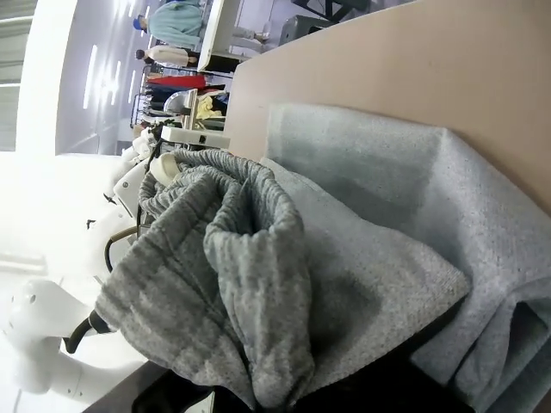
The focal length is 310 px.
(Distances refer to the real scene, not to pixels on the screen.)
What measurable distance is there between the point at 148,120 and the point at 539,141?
3885 millimetres

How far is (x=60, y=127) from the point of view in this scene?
3.37m

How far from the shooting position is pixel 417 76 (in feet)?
0.49

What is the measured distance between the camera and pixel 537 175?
8.6 centimetres

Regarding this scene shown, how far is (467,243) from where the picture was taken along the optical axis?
11.7 cm

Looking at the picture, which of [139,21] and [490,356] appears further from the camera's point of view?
[139,21]

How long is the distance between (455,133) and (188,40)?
3.71 meters

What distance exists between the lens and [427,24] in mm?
137

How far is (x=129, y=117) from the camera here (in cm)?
625.3

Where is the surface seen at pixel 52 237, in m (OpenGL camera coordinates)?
(-3.100, -0.304, -3.541)

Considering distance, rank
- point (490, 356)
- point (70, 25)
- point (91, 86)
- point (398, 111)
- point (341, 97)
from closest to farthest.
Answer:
point (490, 356) < point (398, 111) < point (341, 97) < point (70, 25) < point (91, 86)

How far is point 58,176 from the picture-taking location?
3356 millimetres

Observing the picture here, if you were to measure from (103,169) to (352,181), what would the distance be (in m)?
4.10

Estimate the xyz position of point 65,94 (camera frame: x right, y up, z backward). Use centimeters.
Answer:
(-281.0, 161.7, -328.7)

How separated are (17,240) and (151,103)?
2753 millimetres

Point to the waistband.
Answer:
(224, 249)

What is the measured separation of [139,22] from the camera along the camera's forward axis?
2871 millimetres

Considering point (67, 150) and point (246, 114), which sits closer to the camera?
point (246, 114)
